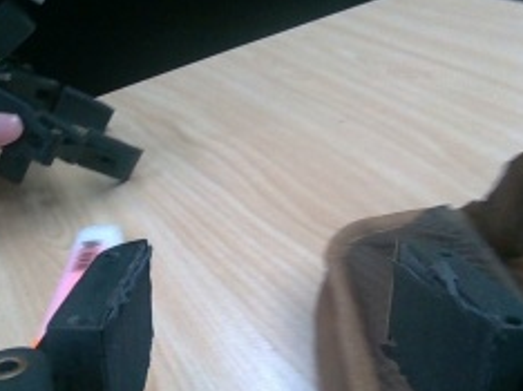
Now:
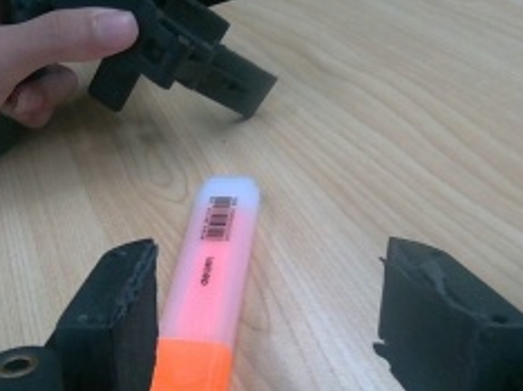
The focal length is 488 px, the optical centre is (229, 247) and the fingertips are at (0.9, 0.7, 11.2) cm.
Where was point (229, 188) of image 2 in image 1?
[98, 234]
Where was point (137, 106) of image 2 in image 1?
[39, 178]
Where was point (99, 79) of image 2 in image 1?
[2, 161]
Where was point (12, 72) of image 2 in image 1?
out of view
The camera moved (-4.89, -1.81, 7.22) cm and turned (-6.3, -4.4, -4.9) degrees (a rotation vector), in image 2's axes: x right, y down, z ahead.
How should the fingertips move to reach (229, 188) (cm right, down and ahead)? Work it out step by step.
In image 1: (98, 234)
Lens distortion: small
Corrected for the turn = (98, 234) rotated by (6.3, 4.4, 4.9) degrees = (140, 171)
Parallax in x = 140 - 229 = -89 px
Pixels from centre = 140 - 229 = -89 px
Depth = (focal length × move right - pixels from centre × move ahead) / parallax = (488 × (-4.89) - (-89) × 7.22) / (-89) = (-2386.32 - (-642.58)) / (-89) = -1743.74 / (-89) = 19.6 cm
Right of the camera = (x - centre x) × depth / focal length = (229 - 229) × 19.6 / 488 = 0.0 cm
Down from the camera = (y - centre y) × depth / focal length = (188 - 247) × 19.6 / 488 = -2.4 cm
Offset = (right, down, depth) - fingertips = (0.0, -2.4, 19.6) - (0.9, 0.7, 11.2) = (-0.9, -3.1, 8.4) cm
Would the fingertips close on that exact spot? no
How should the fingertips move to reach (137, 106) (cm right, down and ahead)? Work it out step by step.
In image 1: (39, 178)
Lens distortion: small
Corrected for the turn = (39, 178) rotated by (6.3, 4.4, 4.9) degrees = (86, 110)
Parallax in x = 86 - 137 = -51 px
Pixels from centre = 86 - 229 = -143 px
Depth = (focal length × move right - pixels from centre × move ahead) / parallax = (488 × (-4.89) - (-143) × 7.22) / (-51) = (-2386.32 - (-1032.46)) / (-51) = -1353.86 / (-51) = 26.5 cm
Right of the camera = (x - centre x) × depth / focal length = (137 - 229) × 26.5 / 488 = -5.0 cm
Down from the camera = (y - centre y) × depth / focal length = (106 - 247) × 26.5 / 488 = -7.7 cm
Offset = (right, down, depth) - fingertips = (-5.0, -7.7, 26.5) - (0.9, 0.7, 11.2) = (-5.9, -8.4, 15.3) cm
Would the fingertips close on that exact spot? no
